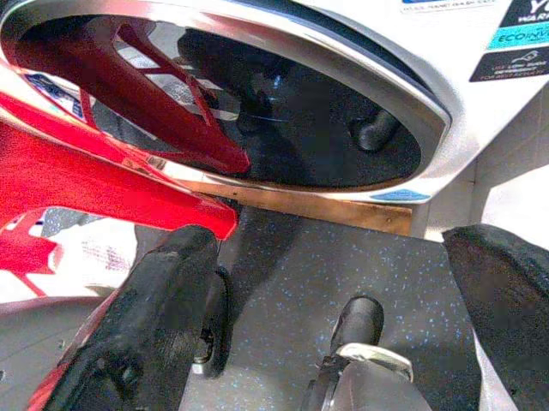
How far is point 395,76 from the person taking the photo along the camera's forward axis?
201 mm

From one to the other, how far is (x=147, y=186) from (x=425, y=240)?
1.471ft

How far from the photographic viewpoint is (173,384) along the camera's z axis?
70 mm

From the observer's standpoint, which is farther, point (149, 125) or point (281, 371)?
point (281, 371)

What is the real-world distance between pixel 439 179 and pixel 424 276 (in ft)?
0.621

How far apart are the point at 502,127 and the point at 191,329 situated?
31.5cm

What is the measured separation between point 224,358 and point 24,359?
0.434m

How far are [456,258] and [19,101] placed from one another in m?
0.606

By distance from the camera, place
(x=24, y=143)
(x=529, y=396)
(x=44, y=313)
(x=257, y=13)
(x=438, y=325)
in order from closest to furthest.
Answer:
(x=529, y=396) → (x=257, y=13) → (x=44, y=313) → (x=24, y=143) → (x=438, y=325)

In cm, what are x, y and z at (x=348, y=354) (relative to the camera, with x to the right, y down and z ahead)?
(6.5, 13.0, 29.6)

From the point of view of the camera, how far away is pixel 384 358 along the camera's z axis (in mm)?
294

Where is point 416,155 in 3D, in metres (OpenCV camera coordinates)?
(0.146, -0.048, 0.351)

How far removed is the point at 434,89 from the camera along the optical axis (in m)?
0.239

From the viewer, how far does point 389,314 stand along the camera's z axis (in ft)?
1.893

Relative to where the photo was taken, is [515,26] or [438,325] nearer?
[515,26]

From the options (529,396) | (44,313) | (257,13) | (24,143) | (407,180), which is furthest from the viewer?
(407,180)

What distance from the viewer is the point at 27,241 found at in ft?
2.340

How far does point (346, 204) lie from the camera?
2.217 feet

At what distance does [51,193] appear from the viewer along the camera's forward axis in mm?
344

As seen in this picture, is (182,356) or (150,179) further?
(150,179)

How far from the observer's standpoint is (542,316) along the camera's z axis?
0.065 m

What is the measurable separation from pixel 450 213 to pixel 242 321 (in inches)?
18.78

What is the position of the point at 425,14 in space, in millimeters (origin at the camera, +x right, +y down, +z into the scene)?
(78, -97, 176)
